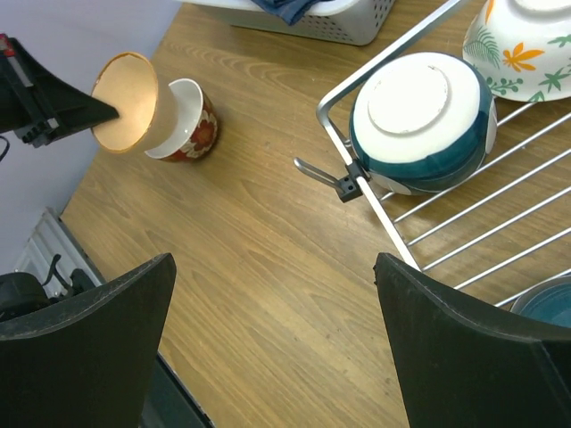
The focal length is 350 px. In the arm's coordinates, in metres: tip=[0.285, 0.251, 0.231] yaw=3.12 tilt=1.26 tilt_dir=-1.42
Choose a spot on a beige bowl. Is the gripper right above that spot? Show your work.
Beige bowl: at (129, 85)
Where the gripper would land: (393, 304)
Gap right in the image ≈ -0.245 m
Gap up in the image ≈ 0.254 m
Image right, in the arm's axes = (cos(yaw), sin(yaw)) = (cos(3.12), sin(3.12)) = (-1.000, 0.022)
Image up, in the arm's axes = (-sin(yaw), cos(yaw)) = (-0.022, -1.000)
Move = gap right × image right + gap up × image up = -0.245 × (-1.000, 0.022) + 0.254 × (-0.022, -1.000) = (0.239, -0.259) m
New position = tip + move = (0.285, 0.251) + (0.239, -0.259) = (0.524, -0.008) m
Length of the move = √(0.239² + (-0.259)²) = 0.352 m
Lined up (within 0.02 m)? 0.352 ≥ 0.02, so no
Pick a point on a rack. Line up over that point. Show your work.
Rack: at (351, 186)
Where the gripper would land: (393, 304)
Gap right in the image ≈ -0.012 m
Gap up in the image ≈ 0.099 m
Image right, in the arm's axes = (cos(yaw), sin(yaw)) = (cos(3.12), sin(3.12)) = (-1.000, 0.022)
Image up, in the arm's axes = (-sin(yaw), cos(yaw)) = (-0.022, -1.000)
Move = gap right × image right + gap up × image up = -0.012 × (-1.000, 0.022) + 0.099 × (-0.022, -1.000) = (0.010, -0.099) m
New position = tip + move = (0.285, 0.251) + (0.010, -0.099) = (0.295, 0.152) m
Length of the move = √(0.010² + (-0.099)²) = 0.100 m
Already lined up (within 0.02 m)? 0.100 ≥ 0.02, so no
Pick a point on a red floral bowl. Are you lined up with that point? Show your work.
Red floral bowl: at (191, 140)
Where the gripper would land: (393, 304)
Gap right in the image ≈ -0.210 m
Gap up in the image ≈ 0.206 m
Image right, in the arm's axes = (cos(yaw), sin(yaw)) = (cos(3.12), sin(3.12)) = (-1.000, 0.022)
Image up, in the arm's axes = (-sin(yaw), cos(yaw)) = (-0.022, -1.000)
Move = gap right × image right + gap up × image up = -0.210 × (-1.000, 0.022) + 0.206 × (-0.022, -1.000) = (0.205, -0.211) m
New position = tip + move = (0.285, 0.251) + (0.205, -0.211) = (0.490, 0.040) m
Length of the move = √(0.205² + (-0.211)²) = 0.294 m
Lined up (within 0.02 m)? 0.294 ≥ 0.02, so no
